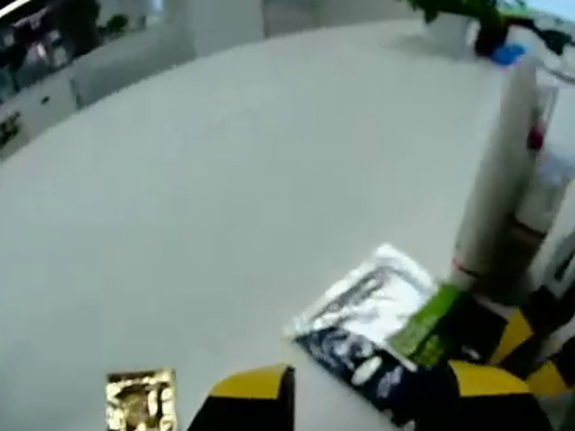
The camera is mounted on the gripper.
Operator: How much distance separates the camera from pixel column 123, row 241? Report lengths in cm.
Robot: 33.9 cm
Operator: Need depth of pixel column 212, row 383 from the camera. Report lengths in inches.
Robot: 8.2 in
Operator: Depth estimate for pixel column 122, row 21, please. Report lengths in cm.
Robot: 382.6 cm
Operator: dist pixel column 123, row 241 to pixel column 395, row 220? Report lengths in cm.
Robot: 29.1 cm
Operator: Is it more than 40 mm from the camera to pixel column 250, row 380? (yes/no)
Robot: yes
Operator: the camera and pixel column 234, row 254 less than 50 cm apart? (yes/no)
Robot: yes
